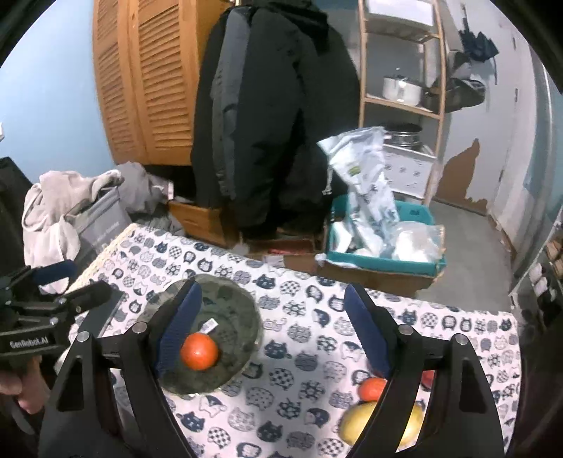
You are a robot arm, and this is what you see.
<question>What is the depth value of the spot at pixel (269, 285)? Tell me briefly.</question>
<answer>I'd estimate 419 mm.</answer>
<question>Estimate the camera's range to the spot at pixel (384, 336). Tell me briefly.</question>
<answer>I'd estimate 67 mm.</answer>
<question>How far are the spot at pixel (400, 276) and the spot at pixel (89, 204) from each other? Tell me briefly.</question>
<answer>The distance is about 1034 mm.</answer>
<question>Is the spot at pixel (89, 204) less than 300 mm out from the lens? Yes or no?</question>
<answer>no</answer>
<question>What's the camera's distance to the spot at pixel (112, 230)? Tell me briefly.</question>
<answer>Maybe 574 mm.</answer>
